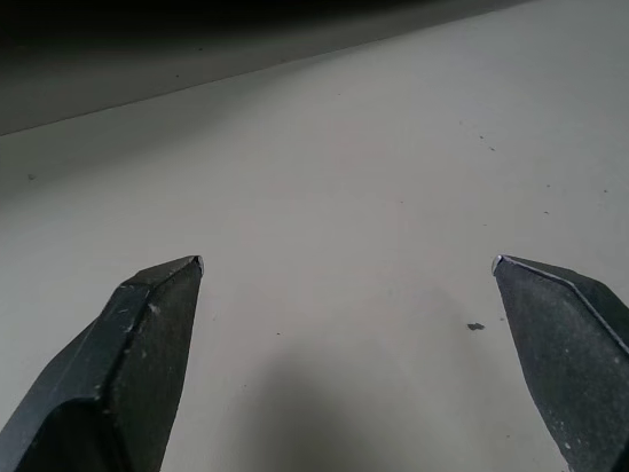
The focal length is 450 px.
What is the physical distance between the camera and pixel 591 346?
0.07m

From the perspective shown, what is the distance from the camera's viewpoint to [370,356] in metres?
0.12

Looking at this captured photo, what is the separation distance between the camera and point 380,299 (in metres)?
0.14

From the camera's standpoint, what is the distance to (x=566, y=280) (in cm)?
7.8

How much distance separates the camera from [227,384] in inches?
4.49

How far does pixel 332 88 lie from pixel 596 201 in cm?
12.7

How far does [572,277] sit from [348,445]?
0.205 ft

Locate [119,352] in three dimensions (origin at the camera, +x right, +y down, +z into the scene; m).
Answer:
(-0.027, 0.016, 0.063)

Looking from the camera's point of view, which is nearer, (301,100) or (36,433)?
(36,433)

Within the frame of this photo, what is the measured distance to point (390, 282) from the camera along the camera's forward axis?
0.14 meters

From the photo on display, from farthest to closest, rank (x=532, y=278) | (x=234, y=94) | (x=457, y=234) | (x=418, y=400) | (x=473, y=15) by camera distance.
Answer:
1. (x=473, y=15)
2. (x=234, y=94)
3. (x=457, y=234)
4. (x=418, y=400)
5. (x=532, y=278)

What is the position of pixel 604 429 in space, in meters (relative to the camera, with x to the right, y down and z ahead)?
(0.042, 0.028, 0.064)

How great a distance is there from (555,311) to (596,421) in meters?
0.02

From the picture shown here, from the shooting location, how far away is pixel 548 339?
0.08 m

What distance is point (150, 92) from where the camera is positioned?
198 millimetres

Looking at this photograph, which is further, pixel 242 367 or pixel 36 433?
pixel 242 367

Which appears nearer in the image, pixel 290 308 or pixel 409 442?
pixel 409 442

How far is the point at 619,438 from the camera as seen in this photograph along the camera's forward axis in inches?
2.42

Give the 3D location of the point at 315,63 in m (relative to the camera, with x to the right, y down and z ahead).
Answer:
(0.000, -0.091, 0.239)

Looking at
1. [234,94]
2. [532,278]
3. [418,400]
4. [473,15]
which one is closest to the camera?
[532,278]

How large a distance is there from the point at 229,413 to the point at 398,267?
0.233 ft
